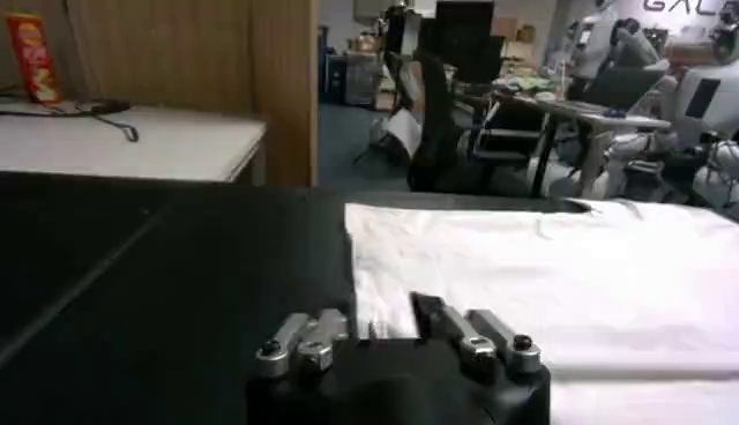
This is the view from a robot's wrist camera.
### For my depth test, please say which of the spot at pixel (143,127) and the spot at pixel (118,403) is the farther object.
The spot at pixel (143,127)

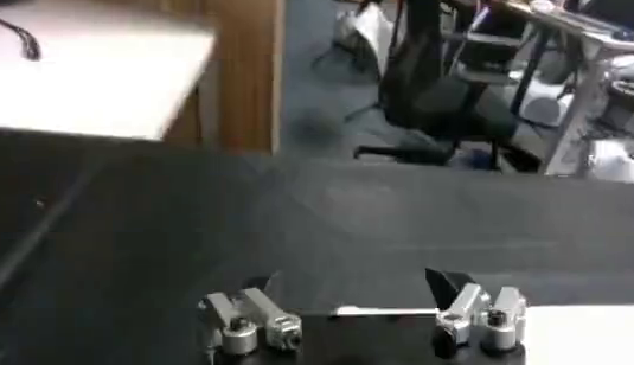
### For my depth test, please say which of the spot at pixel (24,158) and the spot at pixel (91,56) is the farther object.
The spot at pixel (91,56)

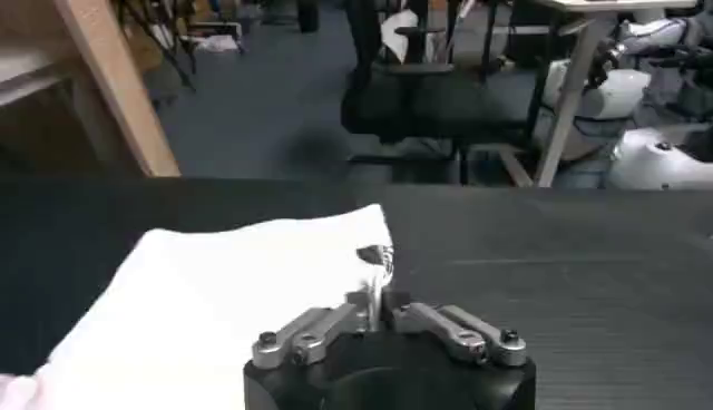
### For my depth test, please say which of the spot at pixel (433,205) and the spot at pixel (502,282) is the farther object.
The spot at pixel (433,205)

